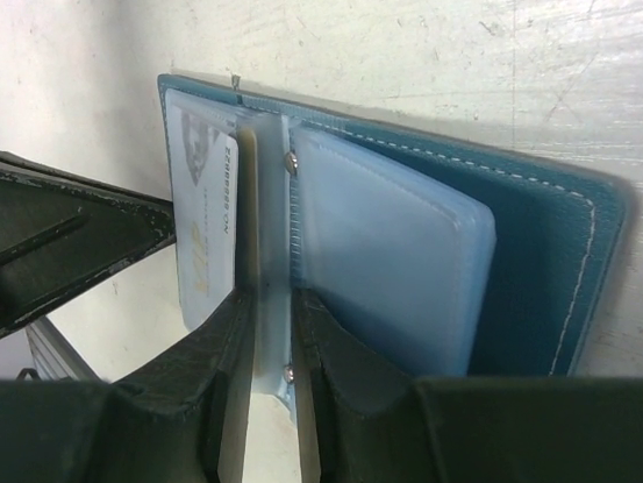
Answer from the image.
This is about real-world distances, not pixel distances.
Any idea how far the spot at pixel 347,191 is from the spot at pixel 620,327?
5.7 cm or so.
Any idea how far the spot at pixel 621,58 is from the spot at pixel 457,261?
3.9 cm or so.
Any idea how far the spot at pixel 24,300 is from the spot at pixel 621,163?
18.6 cm or so.
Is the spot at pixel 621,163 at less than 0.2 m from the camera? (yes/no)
yes
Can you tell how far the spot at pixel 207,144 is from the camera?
About 14.8 cm.
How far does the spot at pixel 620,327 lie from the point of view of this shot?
It's about 8.9 cm away.
